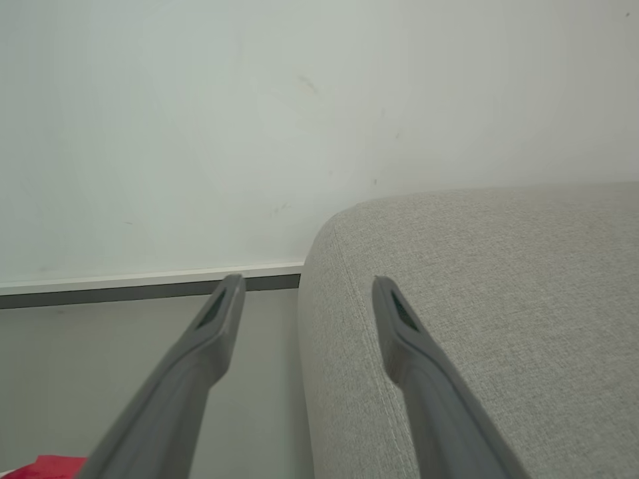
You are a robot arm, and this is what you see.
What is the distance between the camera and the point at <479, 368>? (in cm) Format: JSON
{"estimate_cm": 19.0}

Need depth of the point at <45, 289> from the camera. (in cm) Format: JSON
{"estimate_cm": 65.6}

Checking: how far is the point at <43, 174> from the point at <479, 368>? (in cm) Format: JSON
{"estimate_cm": 70.4}

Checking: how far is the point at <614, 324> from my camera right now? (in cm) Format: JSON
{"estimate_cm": 19.8}

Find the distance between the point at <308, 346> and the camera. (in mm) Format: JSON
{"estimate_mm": 321}

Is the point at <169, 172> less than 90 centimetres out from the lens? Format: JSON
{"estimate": true}

